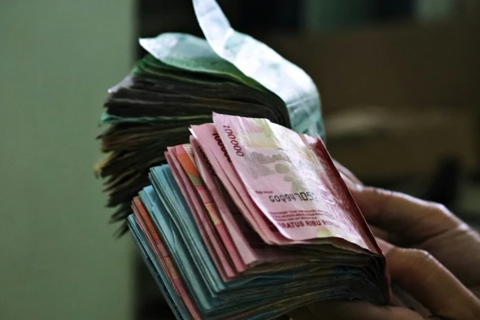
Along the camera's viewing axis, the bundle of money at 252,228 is 13.8 inches out.
